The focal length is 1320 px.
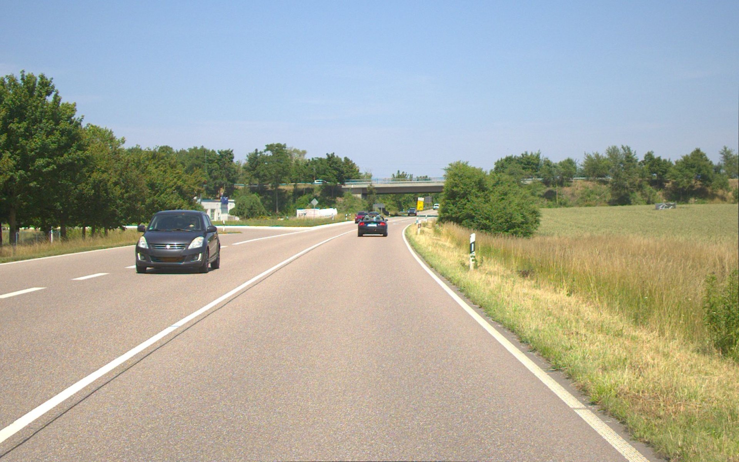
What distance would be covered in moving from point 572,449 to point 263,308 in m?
11.8

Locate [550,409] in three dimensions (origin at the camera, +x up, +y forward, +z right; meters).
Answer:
(-1.39, 10.12, 1.41)

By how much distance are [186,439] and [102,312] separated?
34.4ft

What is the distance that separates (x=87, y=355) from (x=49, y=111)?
45.8 m

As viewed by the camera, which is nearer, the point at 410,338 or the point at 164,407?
the point at 164,407

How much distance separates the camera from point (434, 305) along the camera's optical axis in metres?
20.8

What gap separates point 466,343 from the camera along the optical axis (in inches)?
593

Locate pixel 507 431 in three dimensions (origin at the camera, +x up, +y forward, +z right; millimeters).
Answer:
(-1413, 9166, 974)

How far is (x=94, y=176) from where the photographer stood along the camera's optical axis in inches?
2335

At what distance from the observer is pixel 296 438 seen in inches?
347

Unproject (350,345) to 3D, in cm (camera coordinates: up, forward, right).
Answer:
(-132, 1464, -19)

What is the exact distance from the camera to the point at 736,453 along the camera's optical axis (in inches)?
305

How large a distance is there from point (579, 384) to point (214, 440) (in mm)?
4105

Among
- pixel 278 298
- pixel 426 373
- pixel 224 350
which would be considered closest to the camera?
pixel 426 373

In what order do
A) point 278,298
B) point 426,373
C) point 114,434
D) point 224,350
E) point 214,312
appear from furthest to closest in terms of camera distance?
1. point 278,298
2. point 214,312
3. point 224,350
4. point 426,373
5. point 114,434

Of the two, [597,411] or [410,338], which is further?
[410,338]

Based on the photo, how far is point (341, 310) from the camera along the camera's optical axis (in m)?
19.5

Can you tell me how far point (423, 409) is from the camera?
10.1 meters

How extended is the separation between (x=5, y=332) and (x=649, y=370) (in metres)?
8.09

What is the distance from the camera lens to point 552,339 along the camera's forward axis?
47.7 feet

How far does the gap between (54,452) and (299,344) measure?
6.76m

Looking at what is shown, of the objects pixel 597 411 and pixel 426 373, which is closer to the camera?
pixel 597 411

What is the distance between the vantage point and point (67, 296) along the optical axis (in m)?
22.3
